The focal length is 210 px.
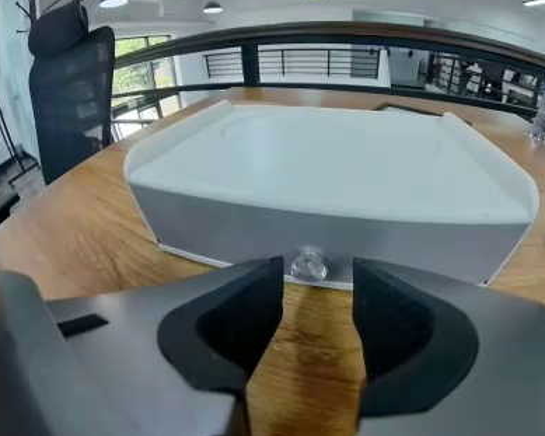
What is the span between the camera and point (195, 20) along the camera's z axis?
432.2 cm

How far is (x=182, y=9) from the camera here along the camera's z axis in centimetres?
366.6

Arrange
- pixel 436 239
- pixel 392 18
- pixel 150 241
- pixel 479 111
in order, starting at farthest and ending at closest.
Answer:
pixel 392 18 > pixel 479 111 > pixel 150 241 > pixel 436 239

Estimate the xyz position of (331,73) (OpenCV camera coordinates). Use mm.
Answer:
(1499, -3934, 4736)

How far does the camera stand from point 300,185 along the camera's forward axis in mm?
107

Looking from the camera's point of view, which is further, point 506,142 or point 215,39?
point 215,39

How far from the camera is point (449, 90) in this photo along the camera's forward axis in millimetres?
2812

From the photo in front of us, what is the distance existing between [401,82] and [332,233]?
6231 millimetres

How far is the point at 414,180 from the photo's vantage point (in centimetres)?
10.4

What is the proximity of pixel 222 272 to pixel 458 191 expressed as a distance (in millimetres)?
134

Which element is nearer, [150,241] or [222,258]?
[222,258]

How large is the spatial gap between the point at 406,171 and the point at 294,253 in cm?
8.5

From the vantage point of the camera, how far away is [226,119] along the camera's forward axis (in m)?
0.182

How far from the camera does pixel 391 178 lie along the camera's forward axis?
0.110 meters

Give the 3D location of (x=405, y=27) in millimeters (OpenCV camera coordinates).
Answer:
(399, -585, 395)

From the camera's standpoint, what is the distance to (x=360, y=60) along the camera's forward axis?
420.7 cm

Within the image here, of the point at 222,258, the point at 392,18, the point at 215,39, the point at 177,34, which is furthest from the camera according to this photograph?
the point at 177,34

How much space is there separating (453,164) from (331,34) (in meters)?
0.688

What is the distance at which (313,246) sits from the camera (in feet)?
0.411

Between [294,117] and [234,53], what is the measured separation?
7.280 m

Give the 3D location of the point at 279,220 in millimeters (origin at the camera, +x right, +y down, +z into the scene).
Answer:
(3, 2, 110)

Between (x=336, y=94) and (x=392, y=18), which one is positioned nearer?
(x=336, y=94)

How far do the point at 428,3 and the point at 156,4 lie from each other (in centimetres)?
655.0
